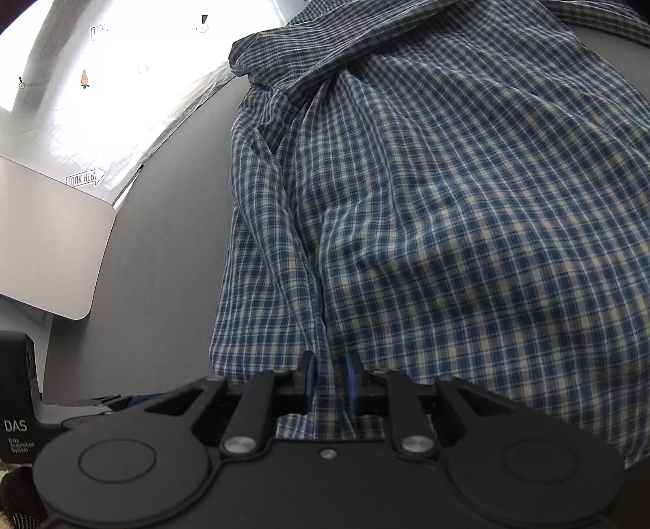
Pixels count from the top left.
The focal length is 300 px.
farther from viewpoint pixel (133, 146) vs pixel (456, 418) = pixel (133, 146)
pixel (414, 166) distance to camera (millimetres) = 191
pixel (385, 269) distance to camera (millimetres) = 165
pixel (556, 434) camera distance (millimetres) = 48
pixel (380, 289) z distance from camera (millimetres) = 169
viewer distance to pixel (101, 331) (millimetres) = 476
